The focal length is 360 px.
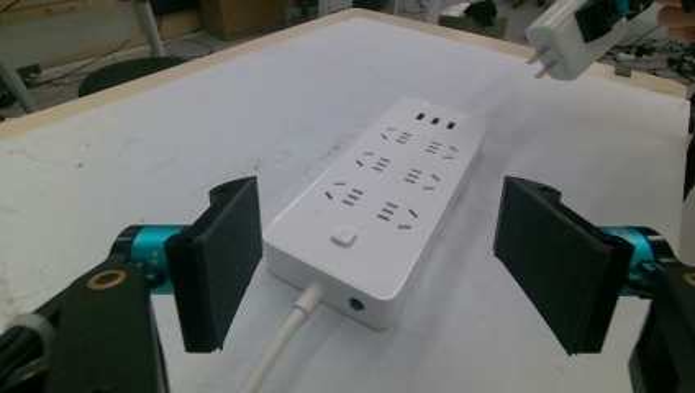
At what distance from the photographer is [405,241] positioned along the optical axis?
208mm

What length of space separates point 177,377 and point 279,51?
1.465 feet

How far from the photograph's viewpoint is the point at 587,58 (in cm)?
24.3

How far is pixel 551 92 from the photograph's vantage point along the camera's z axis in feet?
1.434

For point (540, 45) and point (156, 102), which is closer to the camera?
point (540, 45)

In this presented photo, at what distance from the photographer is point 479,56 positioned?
52.1 cm

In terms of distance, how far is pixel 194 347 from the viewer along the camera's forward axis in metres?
0.077

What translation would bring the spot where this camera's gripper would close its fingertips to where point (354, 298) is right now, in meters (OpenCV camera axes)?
(-0.006, 0.047, 0.076)

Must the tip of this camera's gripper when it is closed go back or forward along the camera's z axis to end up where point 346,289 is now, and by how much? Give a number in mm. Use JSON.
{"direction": "forward", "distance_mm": 74}

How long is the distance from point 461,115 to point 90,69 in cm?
236.8

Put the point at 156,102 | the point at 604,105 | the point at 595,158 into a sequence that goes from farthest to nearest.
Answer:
the point at 604,105 → the point at 156,102 → the point at 595,158

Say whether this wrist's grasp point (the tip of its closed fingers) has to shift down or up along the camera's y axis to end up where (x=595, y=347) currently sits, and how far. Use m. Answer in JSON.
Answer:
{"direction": "down", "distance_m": 0.025}

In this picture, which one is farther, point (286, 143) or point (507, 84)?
point (507, 84)

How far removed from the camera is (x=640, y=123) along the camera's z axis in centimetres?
38.5

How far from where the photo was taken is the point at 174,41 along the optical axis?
246.2 cm

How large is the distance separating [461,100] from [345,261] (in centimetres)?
29.3

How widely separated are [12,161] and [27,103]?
1.528 metres

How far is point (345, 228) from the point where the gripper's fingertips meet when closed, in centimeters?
10.0

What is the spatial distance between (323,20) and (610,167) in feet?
1.667

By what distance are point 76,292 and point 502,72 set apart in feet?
1.704

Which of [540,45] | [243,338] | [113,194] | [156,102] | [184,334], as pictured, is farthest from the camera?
[156,102]

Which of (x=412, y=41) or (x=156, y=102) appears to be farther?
(x=412, y=41)

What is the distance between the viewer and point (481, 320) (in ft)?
0.668

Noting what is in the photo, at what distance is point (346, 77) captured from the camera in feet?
1.467

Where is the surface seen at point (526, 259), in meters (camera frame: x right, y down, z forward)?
(0.048, 0.017, 0.094)

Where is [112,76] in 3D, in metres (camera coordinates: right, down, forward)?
(-0.646, -0.331, 0.968)

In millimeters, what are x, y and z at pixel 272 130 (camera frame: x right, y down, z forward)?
(-74, -65, 350)
